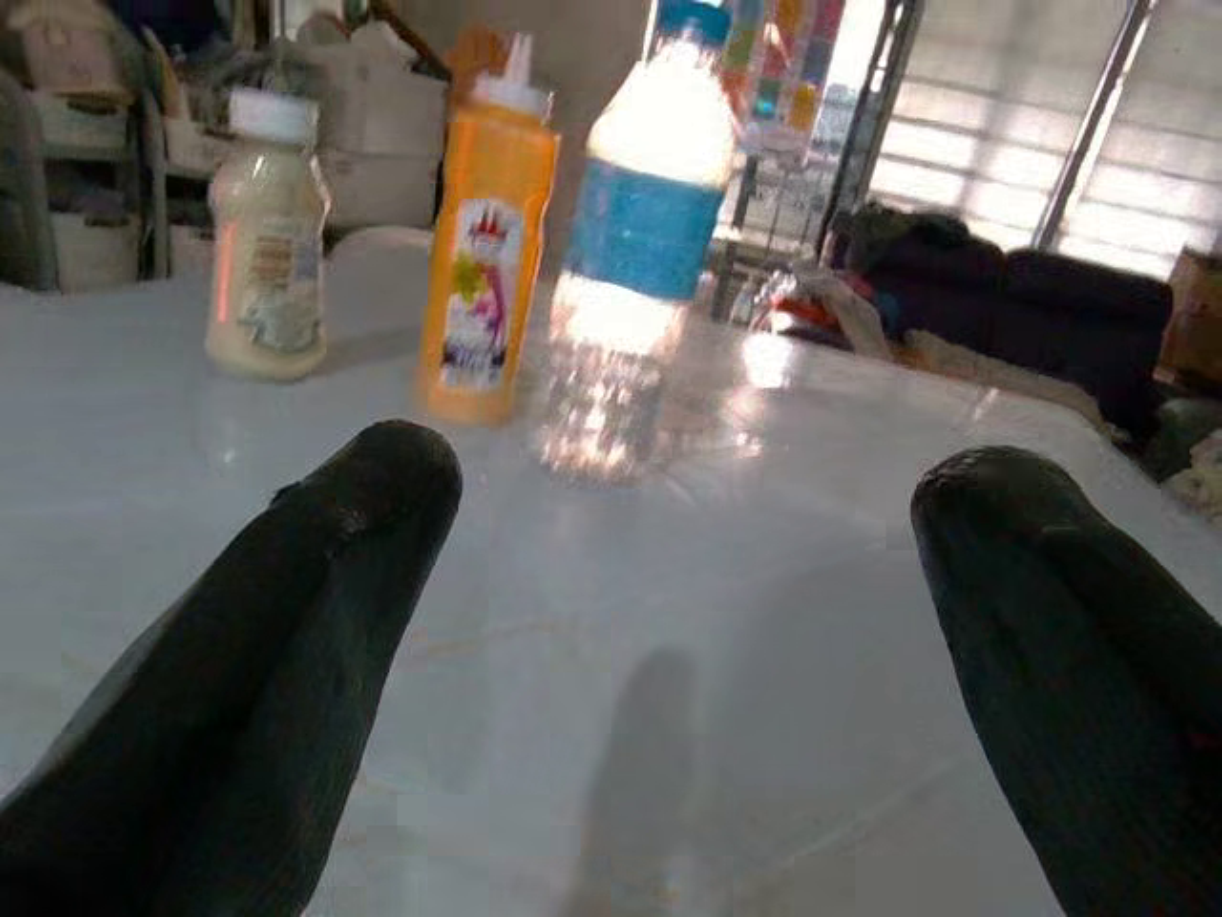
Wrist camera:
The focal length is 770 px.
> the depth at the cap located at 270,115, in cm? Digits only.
33.9
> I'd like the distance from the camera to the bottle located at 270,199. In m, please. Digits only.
0.347
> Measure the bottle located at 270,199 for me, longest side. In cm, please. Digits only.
12.8
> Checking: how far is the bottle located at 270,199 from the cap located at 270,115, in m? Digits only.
0.036
